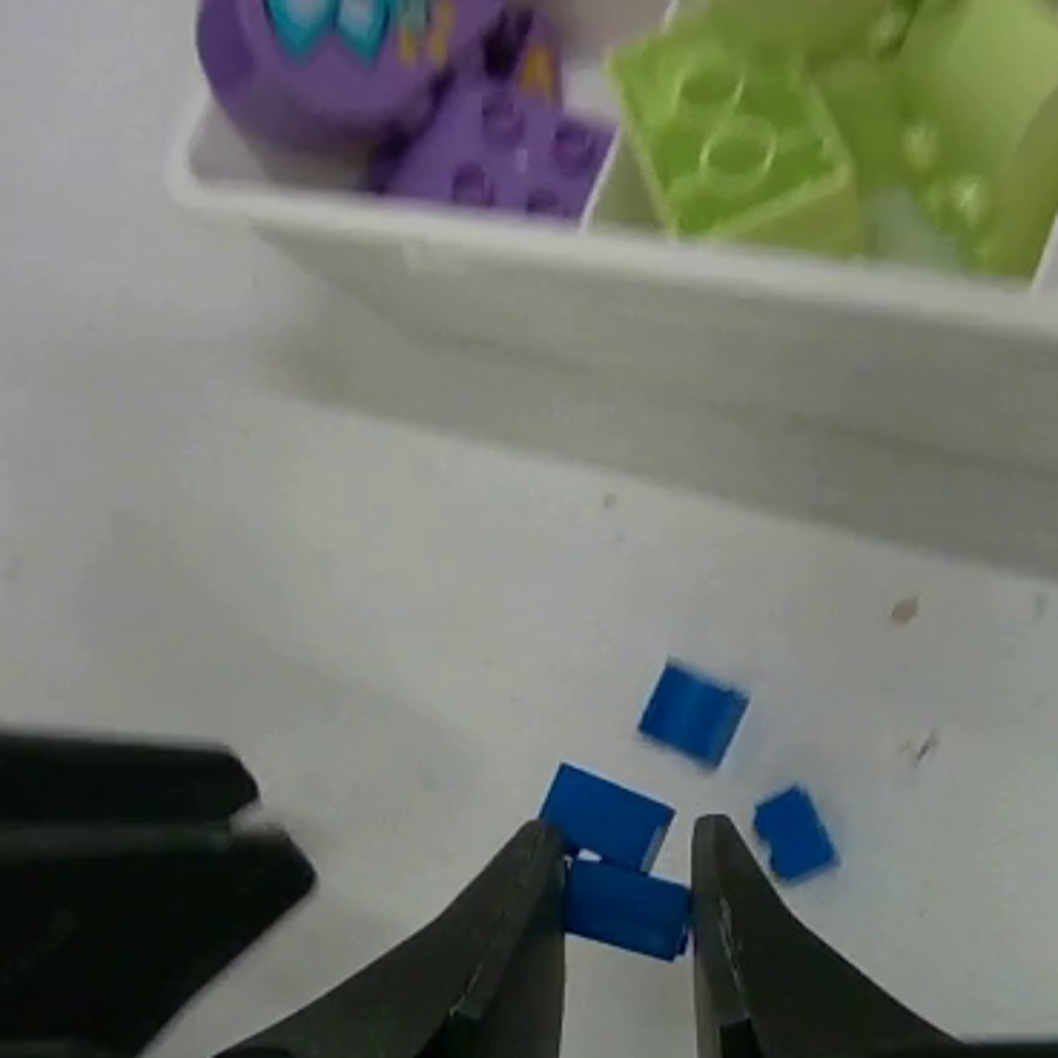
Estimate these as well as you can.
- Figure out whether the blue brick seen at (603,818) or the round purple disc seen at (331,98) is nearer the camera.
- It looks like the blue brick is nearer.
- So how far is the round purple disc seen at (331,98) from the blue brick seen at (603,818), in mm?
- Roughly 158 mm in a straight line.
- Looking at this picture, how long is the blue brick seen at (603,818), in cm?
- Around 1.6 cm long.
